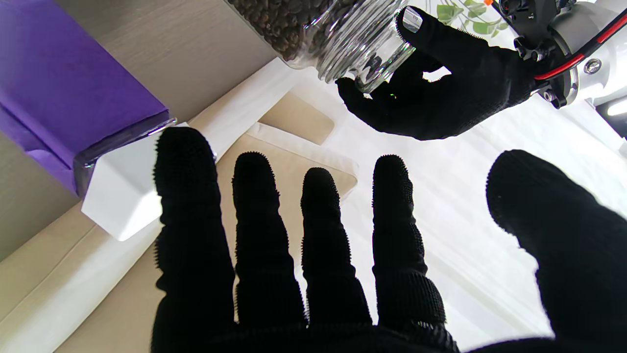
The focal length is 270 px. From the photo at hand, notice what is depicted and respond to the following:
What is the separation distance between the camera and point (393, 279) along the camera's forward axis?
9.9 cm

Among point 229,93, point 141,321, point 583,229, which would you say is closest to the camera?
point 583,229

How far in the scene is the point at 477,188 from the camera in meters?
0.578

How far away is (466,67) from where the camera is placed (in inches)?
7.85

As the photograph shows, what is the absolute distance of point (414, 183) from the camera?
0.539m

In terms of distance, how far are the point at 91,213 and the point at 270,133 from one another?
34.8 centimetres

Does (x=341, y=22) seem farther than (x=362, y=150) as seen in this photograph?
No

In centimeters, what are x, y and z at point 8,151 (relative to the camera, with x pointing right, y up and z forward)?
(-26.3, 1.9, 22.1)

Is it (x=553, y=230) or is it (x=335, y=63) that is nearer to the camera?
(x=553, y=230)

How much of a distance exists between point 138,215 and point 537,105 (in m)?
0.927

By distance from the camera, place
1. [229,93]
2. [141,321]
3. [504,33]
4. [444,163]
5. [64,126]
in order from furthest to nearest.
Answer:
1. [504,33]
2. [444,163]
3. [229,93]
4. [141,321]
5. [64,126]

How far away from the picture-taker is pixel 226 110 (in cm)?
47.2

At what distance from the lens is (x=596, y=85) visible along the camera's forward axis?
20.5 centimetres

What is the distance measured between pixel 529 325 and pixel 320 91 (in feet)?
2.011

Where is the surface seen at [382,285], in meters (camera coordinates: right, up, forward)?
(0.024, -0.042, 0.100)

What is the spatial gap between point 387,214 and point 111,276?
44.7 centimetres

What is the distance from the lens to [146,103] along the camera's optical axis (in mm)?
163

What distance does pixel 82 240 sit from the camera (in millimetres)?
377

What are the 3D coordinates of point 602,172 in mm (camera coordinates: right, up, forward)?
(774, 4, 720)

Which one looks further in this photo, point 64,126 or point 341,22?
point 341,22

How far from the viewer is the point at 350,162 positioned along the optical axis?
511mm

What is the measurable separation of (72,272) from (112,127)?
0.357 metres

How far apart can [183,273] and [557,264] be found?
97mm
